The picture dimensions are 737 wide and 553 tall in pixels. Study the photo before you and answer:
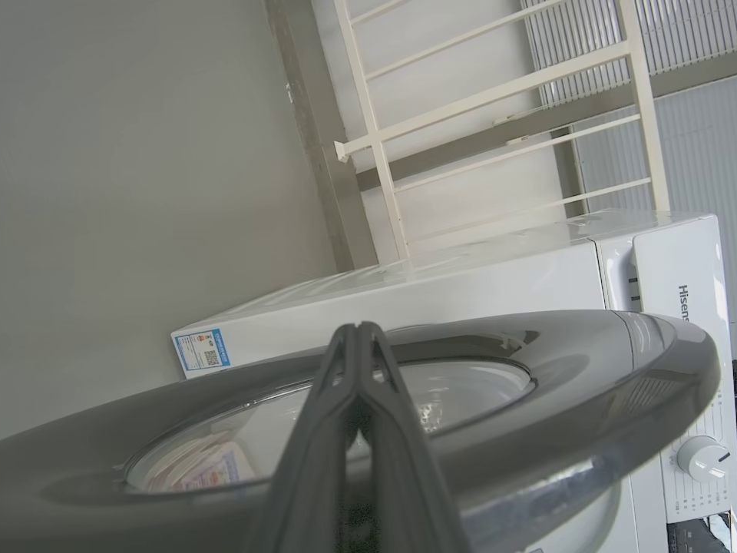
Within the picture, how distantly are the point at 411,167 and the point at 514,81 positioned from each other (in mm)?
358

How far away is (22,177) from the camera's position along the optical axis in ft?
1.61

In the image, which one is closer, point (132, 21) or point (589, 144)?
point (132, 21)

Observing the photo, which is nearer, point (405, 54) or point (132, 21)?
point (132, 21)

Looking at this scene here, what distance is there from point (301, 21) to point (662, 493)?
1.39 meters

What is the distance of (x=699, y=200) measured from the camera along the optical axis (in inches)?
38.89

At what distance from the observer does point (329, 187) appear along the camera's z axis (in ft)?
3.88

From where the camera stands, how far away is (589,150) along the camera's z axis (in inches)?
39.09

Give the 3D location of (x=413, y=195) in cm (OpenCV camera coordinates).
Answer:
(14.0, -25.2, 117.0)

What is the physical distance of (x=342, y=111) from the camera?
1.23 m

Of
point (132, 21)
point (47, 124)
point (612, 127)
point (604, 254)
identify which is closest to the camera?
point (604, 254)

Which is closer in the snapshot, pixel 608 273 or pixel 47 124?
pixel 608 273

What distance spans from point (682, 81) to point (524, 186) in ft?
1.51

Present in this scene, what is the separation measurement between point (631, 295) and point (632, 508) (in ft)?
0.92

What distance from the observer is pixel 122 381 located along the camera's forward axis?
0.57 m

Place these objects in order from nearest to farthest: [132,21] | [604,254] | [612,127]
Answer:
[604,254] → [132,21] → [612,127]

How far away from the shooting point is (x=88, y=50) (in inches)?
23.79

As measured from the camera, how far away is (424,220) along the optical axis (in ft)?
3.88

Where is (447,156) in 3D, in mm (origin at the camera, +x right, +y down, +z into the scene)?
(234, -354, 1101)

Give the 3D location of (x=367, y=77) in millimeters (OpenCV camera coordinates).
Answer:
(-4, -587, 1089)

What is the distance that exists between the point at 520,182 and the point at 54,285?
42.22 inches

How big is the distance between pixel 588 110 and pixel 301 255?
0.87 meters

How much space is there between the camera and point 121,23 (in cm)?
67.3
